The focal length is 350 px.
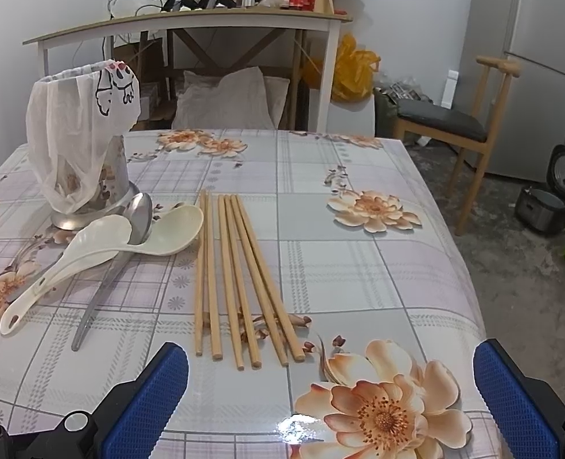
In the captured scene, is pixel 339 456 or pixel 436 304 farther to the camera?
pixel 436 304

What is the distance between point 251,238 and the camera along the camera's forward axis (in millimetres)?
336

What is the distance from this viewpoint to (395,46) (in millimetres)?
1971

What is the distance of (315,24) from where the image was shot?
36.02 inches

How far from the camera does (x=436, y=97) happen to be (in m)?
2.089

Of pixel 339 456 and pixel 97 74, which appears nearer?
pixel 339 456

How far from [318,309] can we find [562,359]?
0.946 meters

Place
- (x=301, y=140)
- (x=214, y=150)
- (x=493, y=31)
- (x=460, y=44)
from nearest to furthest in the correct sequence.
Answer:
(x=214, y=150)
(x=301, y=140)
(x=493, y=31)
(x=460, y=44)

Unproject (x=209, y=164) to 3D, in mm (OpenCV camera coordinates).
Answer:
(-106, -93, 496)

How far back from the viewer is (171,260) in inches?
12.33

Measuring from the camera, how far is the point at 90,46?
1684mm

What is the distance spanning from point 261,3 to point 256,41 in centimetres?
42.1

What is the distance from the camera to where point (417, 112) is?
3.805 feet

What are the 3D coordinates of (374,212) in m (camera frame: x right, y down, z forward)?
(0.106, -0.021, 0.399)

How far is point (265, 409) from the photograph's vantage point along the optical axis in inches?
7.57

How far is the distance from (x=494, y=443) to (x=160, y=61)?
2330 mm

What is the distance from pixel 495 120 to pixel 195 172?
1.022 m

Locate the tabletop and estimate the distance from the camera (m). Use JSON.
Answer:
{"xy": [353, 275], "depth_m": 0.304}
